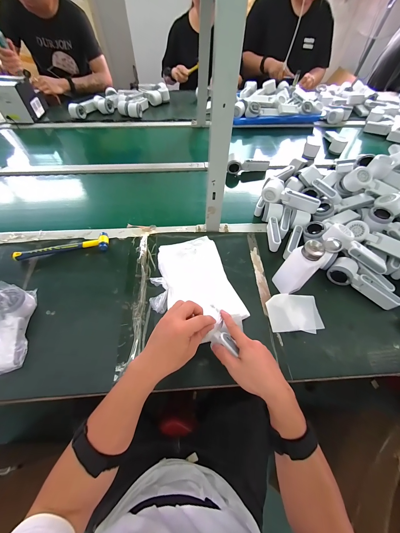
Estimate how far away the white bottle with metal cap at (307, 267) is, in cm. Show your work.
Opposite edges: (275, 287), (335, 238)
Real size across the view: about 17.7 cm
Size in the image = sqrt((335 - 275)^2 + (287 - 238)^2) = 77 px
Focal length: about 210 px
Distance from the camera = focal length * real size / size in the image = 210 * 17.7 / 77 = 48.3 cm
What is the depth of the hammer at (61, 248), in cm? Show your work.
Opposite edges: (14, 260), (109, 239)
Real size across the view: about 27.5 cm
Size in the image = sqrt((109 - 14)^2 + (260 - 239)^2) = 97 px
Distance from the camera = focal length * real size / size in the image = 210 * 27.5 / 97 = 59.5 cm
